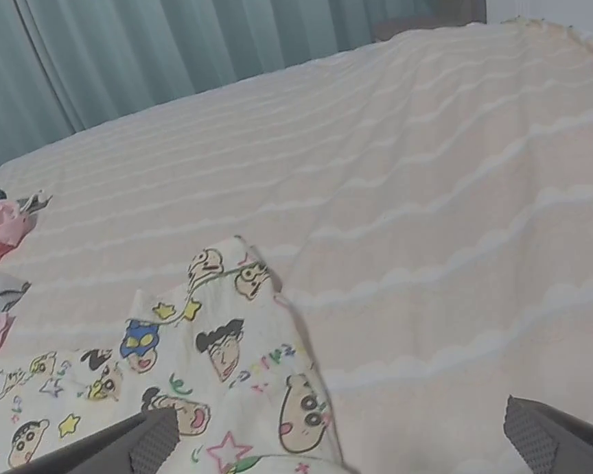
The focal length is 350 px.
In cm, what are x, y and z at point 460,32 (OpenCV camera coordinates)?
(31.2, -40.0, 58.6)

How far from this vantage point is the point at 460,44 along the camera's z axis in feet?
1.684

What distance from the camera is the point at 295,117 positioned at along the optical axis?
659mm

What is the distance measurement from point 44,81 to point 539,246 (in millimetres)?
1873

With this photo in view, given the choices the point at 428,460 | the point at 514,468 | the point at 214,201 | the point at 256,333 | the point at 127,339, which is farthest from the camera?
the point at 214,201

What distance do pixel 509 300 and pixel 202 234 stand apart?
0.344 meters

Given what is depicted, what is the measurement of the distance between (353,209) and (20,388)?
403 millimetres

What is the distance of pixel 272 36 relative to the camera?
1279mm

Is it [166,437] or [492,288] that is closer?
[166,437]

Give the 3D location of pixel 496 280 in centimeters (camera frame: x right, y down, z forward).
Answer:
(13.9, 3.1, 22.4)

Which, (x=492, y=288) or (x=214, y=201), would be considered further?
(x=214, y=201)

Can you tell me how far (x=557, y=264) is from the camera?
0.639 ft

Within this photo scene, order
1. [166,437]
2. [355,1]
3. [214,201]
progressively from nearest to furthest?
[166,437] → [214,201] → [355,1]

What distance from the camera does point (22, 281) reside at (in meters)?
0.460

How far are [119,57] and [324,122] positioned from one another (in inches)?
47.52

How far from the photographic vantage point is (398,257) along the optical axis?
0.295 metres

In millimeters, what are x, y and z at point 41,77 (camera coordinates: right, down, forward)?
(-1161, -702, 1335)

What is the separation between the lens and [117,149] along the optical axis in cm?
87.2

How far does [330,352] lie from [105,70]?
1595 millimetres

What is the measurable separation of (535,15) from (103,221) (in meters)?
1.030

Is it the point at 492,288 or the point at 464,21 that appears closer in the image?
the point at 492,288

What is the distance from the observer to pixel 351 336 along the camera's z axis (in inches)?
10.17

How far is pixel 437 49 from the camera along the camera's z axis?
20.55 inches
